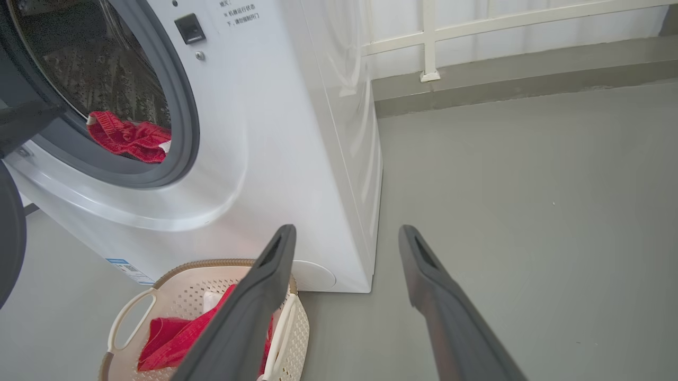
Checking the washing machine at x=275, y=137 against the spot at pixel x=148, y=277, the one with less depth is the washing machine at x=275, y=137.
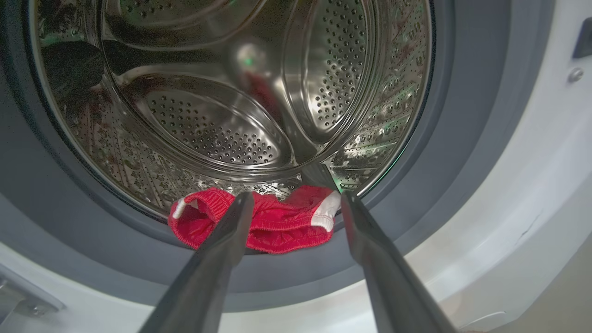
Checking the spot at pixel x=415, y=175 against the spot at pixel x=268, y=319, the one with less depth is the spot at pixel x=415, y=175.
